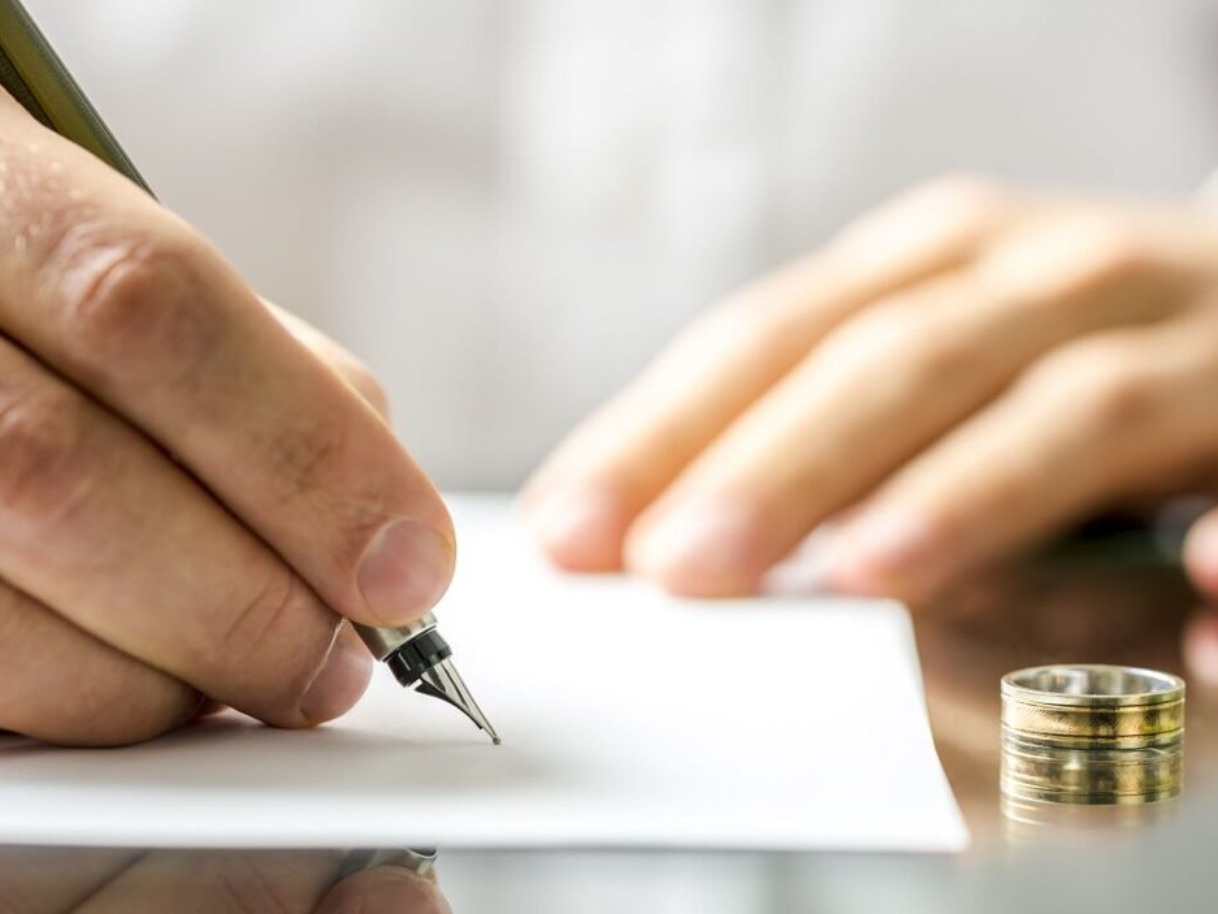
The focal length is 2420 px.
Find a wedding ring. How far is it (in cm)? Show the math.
Location: (1092, 736)
Edge pixels: (1004, 737), (1182, 732)
Span in the image = sqrt((1182 - 1004)^2 + (737 - 732)^2) = 178 px
Actual span: about 2.1 cm
Depth = focal length * actual span / span in the image = 2420 * 2.1 / 178 = 28.6 cm
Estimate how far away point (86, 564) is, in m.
0.277
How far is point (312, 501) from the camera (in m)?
0.285
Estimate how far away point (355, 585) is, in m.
0.286
